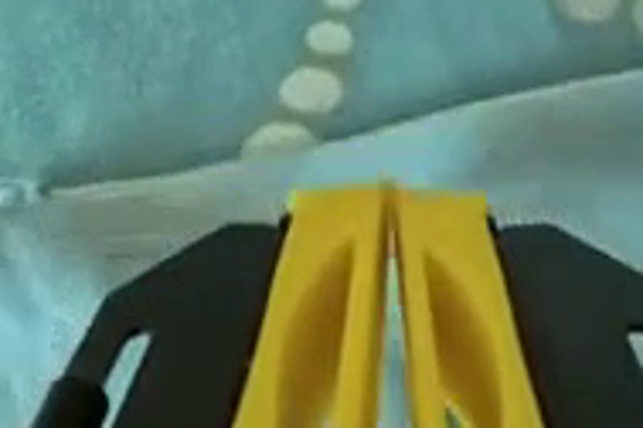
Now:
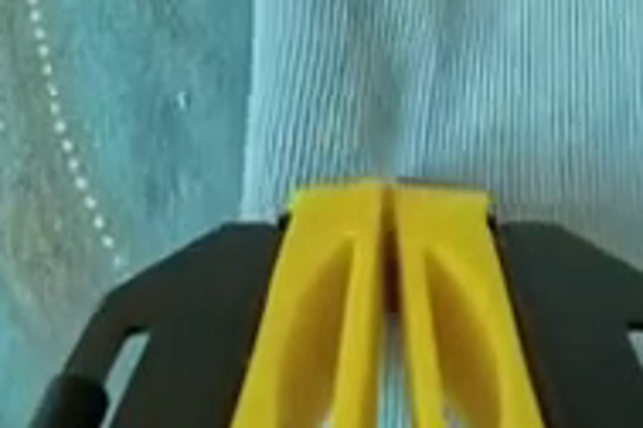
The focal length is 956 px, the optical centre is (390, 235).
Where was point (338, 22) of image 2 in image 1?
out of view
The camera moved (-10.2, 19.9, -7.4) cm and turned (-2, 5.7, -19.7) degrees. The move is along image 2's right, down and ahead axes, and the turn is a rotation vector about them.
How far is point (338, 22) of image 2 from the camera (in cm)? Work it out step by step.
In image 1: out of view, so can't triangulate
Estimated depth ≈ 23.9 cm
